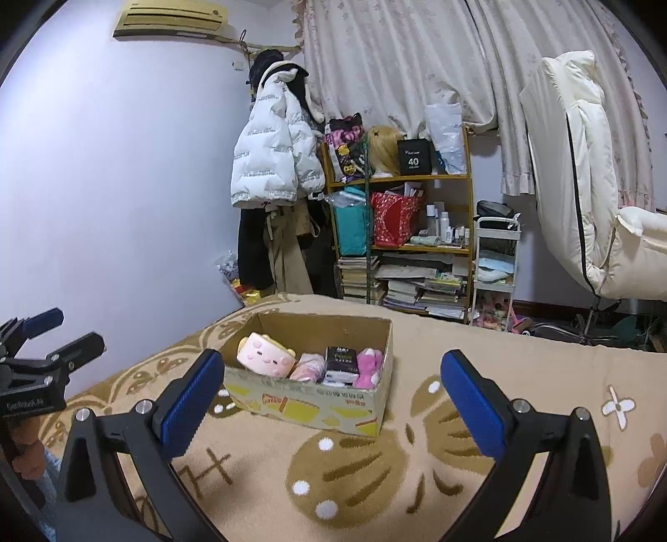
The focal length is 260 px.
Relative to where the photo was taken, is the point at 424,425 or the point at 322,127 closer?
the point at 424,425

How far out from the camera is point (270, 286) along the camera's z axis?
138.0 centimetres

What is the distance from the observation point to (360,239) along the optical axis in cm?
120.2

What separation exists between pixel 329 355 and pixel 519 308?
4.245ft

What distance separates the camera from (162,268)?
1.124 m

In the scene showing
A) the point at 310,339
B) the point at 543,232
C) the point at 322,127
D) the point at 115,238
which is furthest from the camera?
the point at 322,127

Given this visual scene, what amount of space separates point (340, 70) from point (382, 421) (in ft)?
5.212

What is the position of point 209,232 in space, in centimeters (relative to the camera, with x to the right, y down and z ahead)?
(-68.7, -24.8, 131.7)

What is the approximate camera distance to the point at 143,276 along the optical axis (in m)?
1.042

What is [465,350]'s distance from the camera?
43.8cm

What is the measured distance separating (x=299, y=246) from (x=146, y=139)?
1056 mm

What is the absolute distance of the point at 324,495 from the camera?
224 millimetres

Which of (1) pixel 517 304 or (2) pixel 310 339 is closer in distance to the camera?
(2) pixel 310 339

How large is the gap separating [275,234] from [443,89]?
1116 millimetres

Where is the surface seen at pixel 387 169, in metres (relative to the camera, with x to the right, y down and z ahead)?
(0.259, -0.499, 1.115)

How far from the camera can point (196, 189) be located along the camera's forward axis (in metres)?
1.216

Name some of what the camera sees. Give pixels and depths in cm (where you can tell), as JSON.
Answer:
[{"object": "cream padded chair", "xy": [584, 175]}, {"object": "wall", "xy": [187, 146], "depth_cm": 112.5}]

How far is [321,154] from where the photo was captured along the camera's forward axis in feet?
3.803
